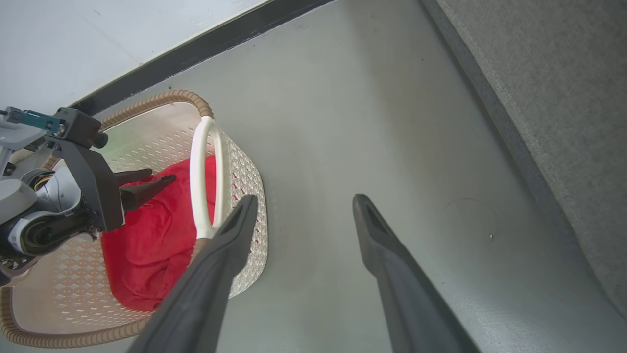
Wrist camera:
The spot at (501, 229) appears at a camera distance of 25.0 cm.
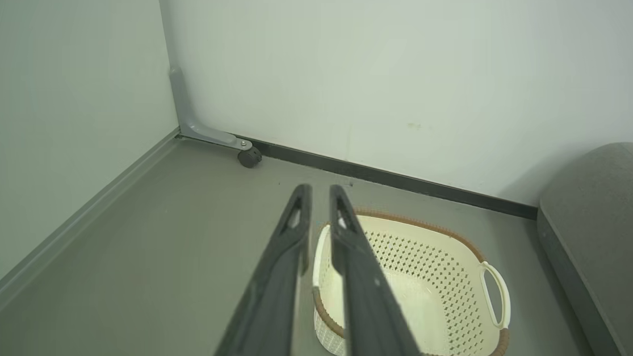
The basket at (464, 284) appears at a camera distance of 50.7 cm.
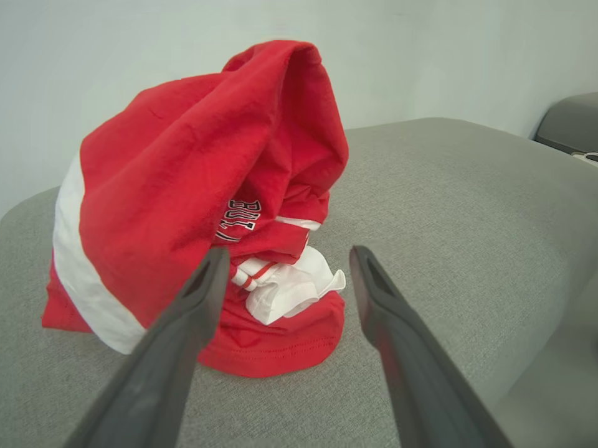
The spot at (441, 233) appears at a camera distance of 36.7 cm.
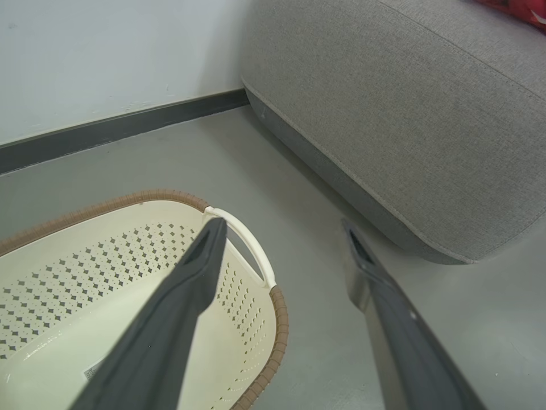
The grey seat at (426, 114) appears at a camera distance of 32.9 cm.
